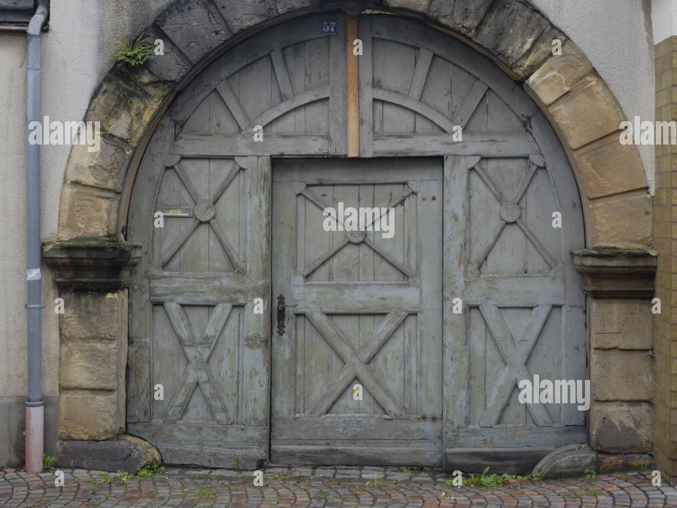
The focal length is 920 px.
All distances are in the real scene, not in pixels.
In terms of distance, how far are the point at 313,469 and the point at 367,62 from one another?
9.02 ft

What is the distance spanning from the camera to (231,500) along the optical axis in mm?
5547

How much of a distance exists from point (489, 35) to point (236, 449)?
3187mm

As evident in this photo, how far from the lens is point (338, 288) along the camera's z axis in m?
6.21

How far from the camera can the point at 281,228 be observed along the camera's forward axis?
6240 mm

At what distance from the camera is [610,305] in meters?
5.85

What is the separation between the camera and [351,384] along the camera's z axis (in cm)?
626

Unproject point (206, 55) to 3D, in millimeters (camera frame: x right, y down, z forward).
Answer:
(-850, -1280, 5970)

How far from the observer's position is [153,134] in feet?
20.3

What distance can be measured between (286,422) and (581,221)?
2402 millimetres

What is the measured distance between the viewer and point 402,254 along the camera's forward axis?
20.4ft

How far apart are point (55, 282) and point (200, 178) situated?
1.15 metres

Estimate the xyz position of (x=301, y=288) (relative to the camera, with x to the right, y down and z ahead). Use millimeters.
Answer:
(-250, 230, 6234)

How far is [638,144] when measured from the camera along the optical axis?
5.82 metres

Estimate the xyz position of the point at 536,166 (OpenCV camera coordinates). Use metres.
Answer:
(1.32, -0.58, 6.12)

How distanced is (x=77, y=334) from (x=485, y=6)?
11.0 feet

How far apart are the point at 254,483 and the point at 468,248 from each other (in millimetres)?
2068

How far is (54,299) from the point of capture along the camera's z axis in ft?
19.7
